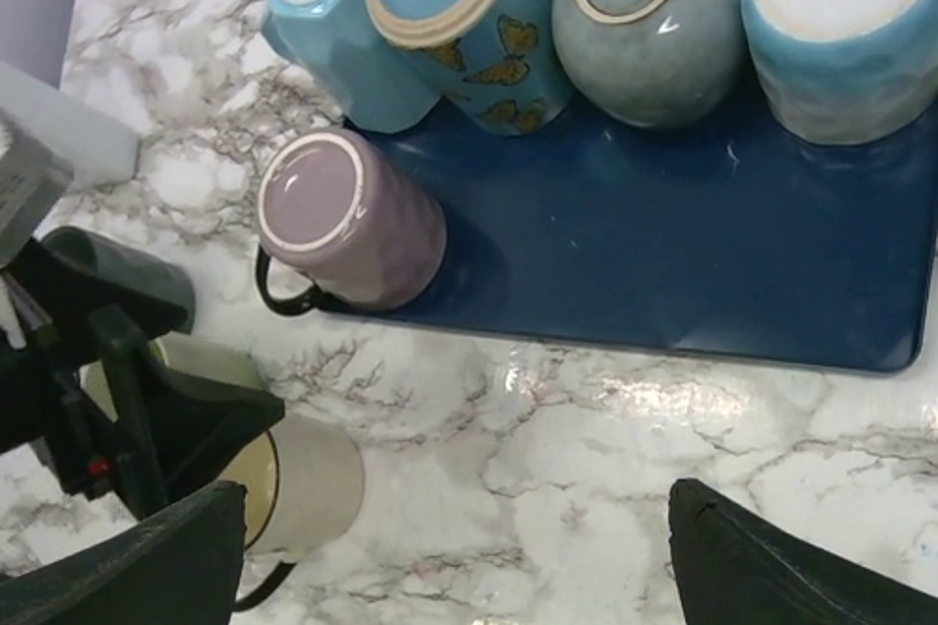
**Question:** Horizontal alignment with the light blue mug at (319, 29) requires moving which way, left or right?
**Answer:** left

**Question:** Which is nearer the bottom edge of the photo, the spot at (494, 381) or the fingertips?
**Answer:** The fingertips.

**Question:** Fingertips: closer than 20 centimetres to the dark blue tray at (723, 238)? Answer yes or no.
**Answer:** No.

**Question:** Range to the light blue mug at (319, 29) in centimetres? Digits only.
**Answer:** 39.0

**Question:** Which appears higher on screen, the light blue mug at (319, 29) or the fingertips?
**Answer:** The light blue mug at (319, 29).

